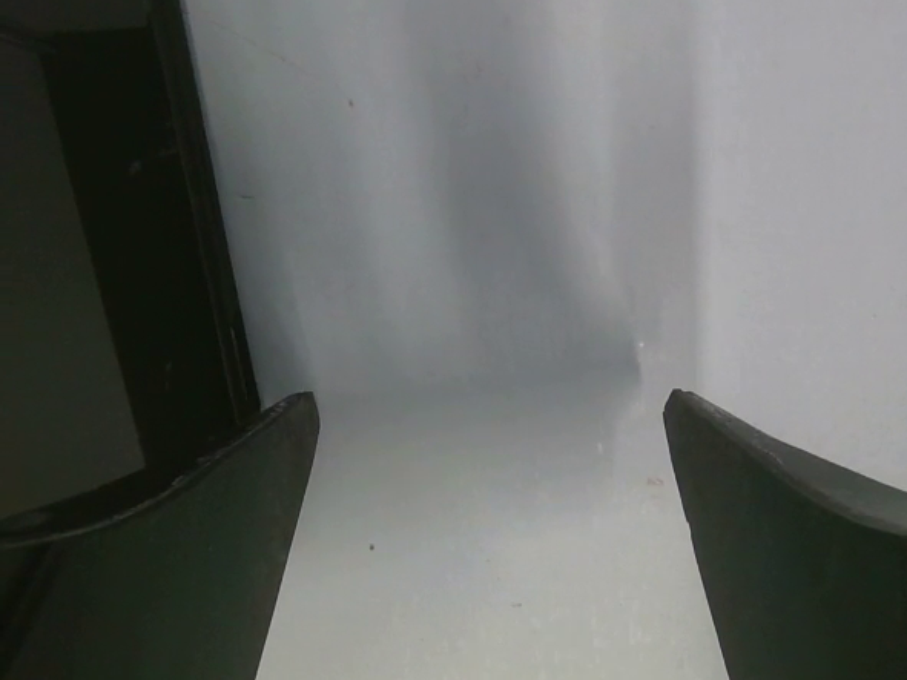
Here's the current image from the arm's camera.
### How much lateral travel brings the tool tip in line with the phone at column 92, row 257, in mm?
86 millimetres to the left

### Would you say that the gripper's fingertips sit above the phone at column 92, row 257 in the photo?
no

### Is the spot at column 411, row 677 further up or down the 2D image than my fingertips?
down

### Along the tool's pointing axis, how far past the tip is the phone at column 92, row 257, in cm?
about 1.3 centimetres

